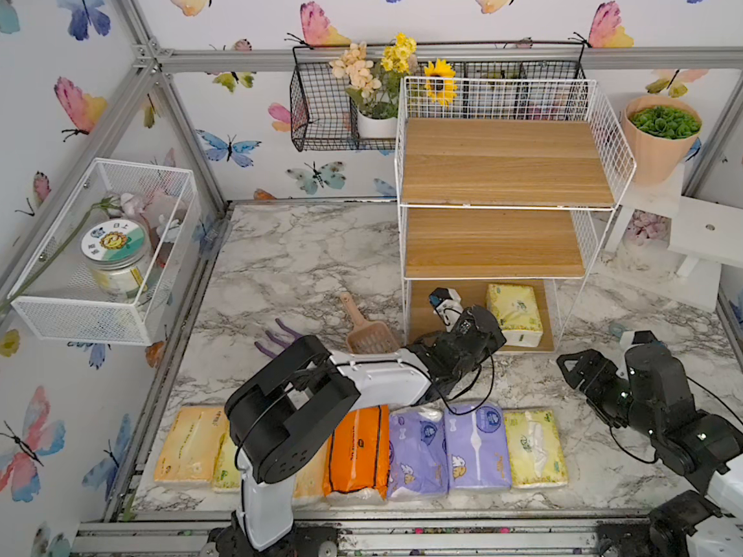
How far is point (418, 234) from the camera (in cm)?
85.0
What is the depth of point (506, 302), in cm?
96.2
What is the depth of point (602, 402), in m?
0.719
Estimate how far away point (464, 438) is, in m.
0.808
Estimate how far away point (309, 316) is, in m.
1.030
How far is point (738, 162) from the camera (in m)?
1.055
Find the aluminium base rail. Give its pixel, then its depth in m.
(637, 554), 0.743 m
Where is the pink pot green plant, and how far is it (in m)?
(659, 135), 0.852 m
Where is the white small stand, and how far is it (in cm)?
(707, 237), 95.4 cm
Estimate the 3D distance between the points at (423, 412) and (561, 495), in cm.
26.4
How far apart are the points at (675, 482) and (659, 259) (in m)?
0.463
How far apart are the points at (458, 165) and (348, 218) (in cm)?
55.8
